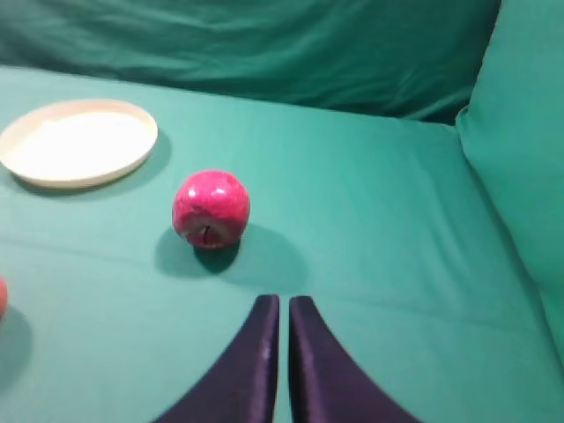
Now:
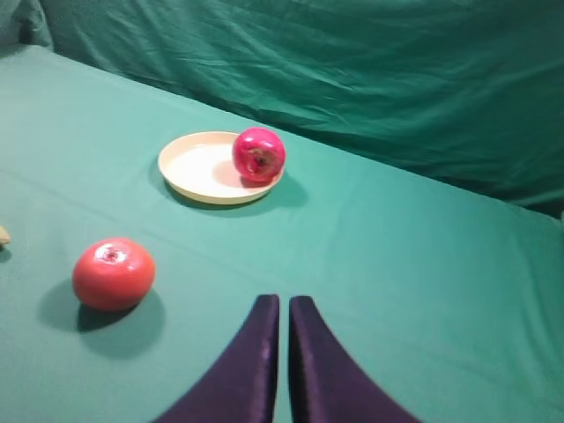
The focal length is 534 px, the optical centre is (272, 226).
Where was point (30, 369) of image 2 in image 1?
out of view
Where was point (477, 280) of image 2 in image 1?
[386, 210]
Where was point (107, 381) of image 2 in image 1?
out of view
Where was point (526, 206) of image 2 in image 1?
[420, 119]
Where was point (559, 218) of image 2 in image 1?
[453, 124]
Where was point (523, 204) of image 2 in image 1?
[417, 118]
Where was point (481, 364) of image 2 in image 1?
[405, 301]
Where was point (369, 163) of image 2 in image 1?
[254, 106]
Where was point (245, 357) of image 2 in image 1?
on the gripper
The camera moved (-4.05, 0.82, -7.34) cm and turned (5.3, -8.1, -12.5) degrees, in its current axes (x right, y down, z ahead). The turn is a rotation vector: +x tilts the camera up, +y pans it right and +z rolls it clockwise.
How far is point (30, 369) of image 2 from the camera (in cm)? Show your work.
Same point in image 1: out of view, so can't triangulate
Depth ≈ 45.3 cm
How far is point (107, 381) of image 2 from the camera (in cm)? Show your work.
Same point in image 1: out of view, so can't triangulate
Depth ≈ 45.6 cm
